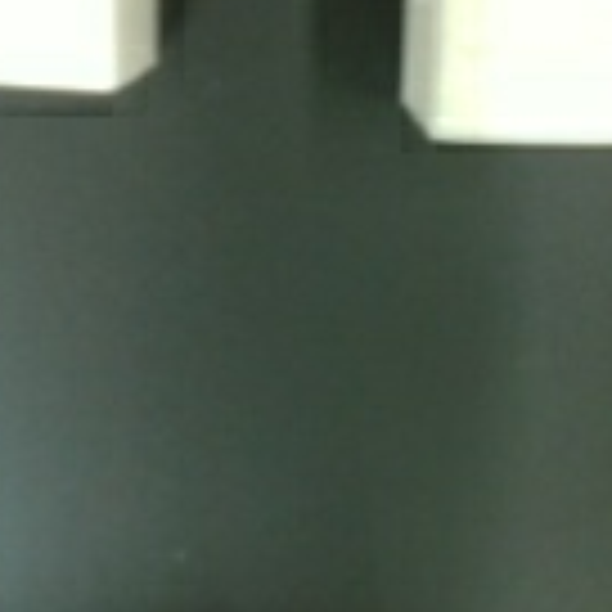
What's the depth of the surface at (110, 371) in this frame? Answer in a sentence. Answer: Along the camera's viewing axis, the surface at (110, 371) is 5.4 inches out.
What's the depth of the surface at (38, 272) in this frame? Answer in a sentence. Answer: Along the camera's viewing axis, the surface at (38, 272) is 5.3 inches out.
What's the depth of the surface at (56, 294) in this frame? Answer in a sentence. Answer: Along the camera's viewing axis, the surface at (56, 294) is 5.3 inches out.
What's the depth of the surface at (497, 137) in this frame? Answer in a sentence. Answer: Along the camera's viewing axis, the surface at (497, 137) is 4.0 inches out.
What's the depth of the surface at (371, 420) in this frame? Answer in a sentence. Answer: Along the camera's viewing axis, the surface at (371, 420) is 5.5 inches out.
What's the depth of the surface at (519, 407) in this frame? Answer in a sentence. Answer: Along the camera's viewing axis, the surface at (519, 407) is 5.5 inches out.
